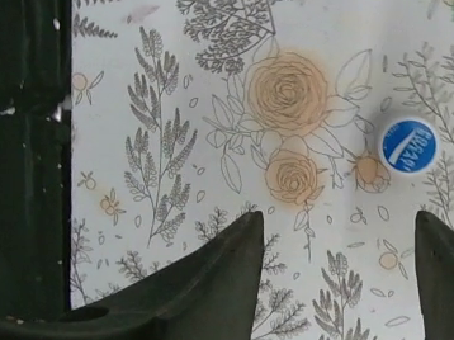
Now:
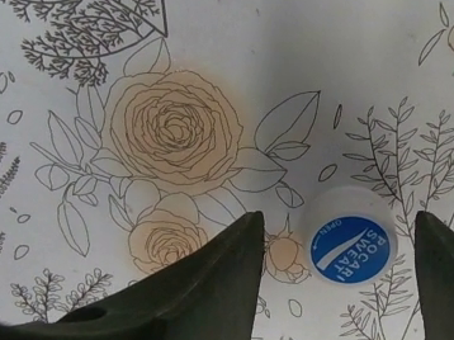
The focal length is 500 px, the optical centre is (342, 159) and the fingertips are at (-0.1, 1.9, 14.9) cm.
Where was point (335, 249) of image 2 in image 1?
[398, 146]
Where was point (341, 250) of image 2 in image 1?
[403, 146]
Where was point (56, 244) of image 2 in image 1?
[221, 186]
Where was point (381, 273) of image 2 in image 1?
[433, 161]
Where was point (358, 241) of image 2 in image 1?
[412, 138]
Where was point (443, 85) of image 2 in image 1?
[448, 29]
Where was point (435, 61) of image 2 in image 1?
[439, 14]
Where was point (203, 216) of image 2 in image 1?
[311, 150]
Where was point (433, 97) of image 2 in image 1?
[443, 38]
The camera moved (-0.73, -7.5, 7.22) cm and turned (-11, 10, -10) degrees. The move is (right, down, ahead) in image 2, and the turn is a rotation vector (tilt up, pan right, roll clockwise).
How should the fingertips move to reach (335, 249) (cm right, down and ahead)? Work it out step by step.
Match in image 1: (398, 146)
Lens distortion: small
With the camera's turn undone = (398, 146) rotated by (11, -10, 10) degrees = (321, 51)
Shift in y = 51 - 249 = -198 px
Pixels from centre = 51 - 159 = -108 px
Depth = (focal length × move down - pixels from centre × move ahead) / shift = (500 × (-7.5) - (-108) × 7.22) / (-198) = (-3750 - (-779.76)) / (-198) = -2970.24 / (-198) = 15.0 cm
Right of the camera = (x - centre x) × depth / focal length = (335 - 342) × 15.0 / 500 = -0.2 cm
Down from the camera = (y - centre y) × depth / focal length = (249 - 159) × 15.0 / 500 = 2.7 cm
From the fingertips = (right, down, depth) - fingertips = (-0.2, 2.7, 15.0) - (-0.1, 1.9, 14.9) = (-0.1, 0.8, 0.1) cm
If I closed now, would that point be between the fingertips? yes
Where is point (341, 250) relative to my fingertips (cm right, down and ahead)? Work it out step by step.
Match in image 1: (403, 146)
Lens distortion: small
With the camera's turn undone = (403, 146) rotated by (11, -10, 10) degrees = (326, 52)
Shift in y = 52 - 250 = -198 px
Pixels from centre = 52 - 159 = -107 px
Depth = (focal length × move down - pixels from centre × move ahead) / shift = (500 × (-7.5) - (-107) × 7.22) / (-198) = (-3750 - (-772.54)) / (-198) = -2977.46 / (-198) = 15.0 cm
Right of the camera = (x - centre x) × depth / focal length = (341 - 342) × 15.0 / 500 = 0.0 cm
Down from the camera = (y - centre y) × depth / focal length = (250 - 159) × 15.0 / 500 = 2.7 cm
From the fingertips = (right, down, depth) - fingertips = (0.0, 2.7, 15.0) - (-0.1, 1.9, 14.9) = (0.1, 0.8, 0.1) cm
If I closed now, would that point be between the fingertips? yes
